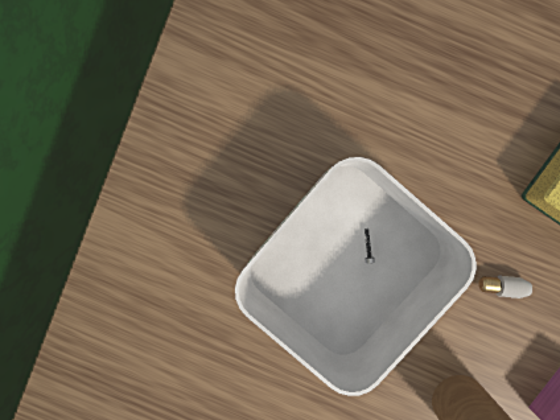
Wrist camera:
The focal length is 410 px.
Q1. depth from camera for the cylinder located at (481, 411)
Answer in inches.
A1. In this image, the depth of the cylinder located at (481, 411) is roughly 10.7 inches.

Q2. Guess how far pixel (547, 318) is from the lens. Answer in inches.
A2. The distance from the camera to pixel (547, 318) is 12.5 inches.

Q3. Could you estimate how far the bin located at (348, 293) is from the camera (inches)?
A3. The photo places the bin located at (348, 293) at a depth of 12.7 inches.

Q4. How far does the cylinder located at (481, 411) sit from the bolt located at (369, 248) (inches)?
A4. The estimated distance from the cylinder located at (481, 411) to the bolt located at (369, 248) is 5.2 inches.

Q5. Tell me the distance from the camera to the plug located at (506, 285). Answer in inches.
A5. By my estimate, the plug located at (506, 285) is 12.0 inches from the camera.

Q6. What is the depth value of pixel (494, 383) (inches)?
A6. Pixel (494, 383) has a depth from the camera of 12.7 inches.

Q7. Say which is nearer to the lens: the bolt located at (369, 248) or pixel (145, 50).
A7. From the camera's viewpoint, the closer of the bolt located at (369, 248) and pixel (145, 50) is the bolt located at (369, 248).

